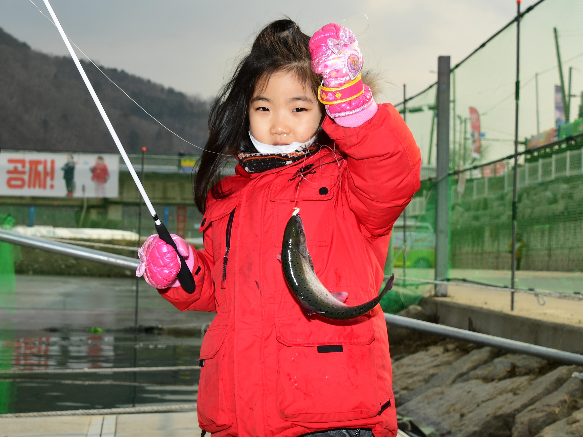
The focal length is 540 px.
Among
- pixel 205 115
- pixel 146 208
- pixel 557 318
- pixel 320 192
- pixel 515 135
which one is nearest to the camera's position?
pixel 320 192

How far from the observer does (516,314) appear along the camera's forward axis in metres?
4.53

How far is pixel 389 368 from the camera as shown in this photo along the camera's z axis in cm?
139

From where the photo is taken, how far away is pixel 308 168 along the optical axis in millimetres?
1510

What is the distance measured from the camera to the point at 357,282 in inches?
54.6

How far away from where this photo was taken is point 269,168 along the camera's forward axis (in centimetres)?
155

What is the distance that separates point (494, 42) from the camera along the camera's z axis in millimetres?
5454

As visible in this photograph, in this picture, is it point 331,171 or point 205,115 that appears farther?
point 205,115

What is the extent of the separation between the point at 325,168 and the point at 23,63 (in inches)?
146

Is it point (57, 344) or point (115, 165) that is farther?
point (115, 165)

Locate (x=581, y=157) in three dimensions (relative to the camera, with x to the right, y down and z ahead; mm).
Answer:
(2202, -466, 4110)

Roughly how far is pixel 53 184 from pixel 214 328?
1087 centimetres

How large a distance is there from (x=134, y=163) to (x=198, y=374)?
19.3ft

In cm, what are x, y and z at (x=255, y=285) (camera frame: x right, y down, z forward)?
(-9, 17, 140)

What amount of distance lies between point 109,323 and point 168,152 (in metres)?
6.77

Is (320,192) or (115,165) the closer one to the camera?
(320,192)

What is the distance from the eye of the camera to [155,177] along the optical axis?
1017 cm

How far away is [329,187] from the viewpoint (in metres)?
1.46

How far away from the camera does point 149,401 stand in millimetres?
3980

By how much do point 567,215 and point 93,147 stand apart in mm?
22486

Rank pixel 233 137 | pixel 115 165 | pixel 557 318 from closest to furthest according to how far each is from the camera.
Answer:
1. pixel 233 137
2. pixel 557 318
3. pixel 115 165

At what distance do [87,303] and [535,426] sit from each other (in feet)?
26.1

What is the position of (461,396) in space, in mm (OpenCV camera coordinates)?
(1233, 1295, 3927)
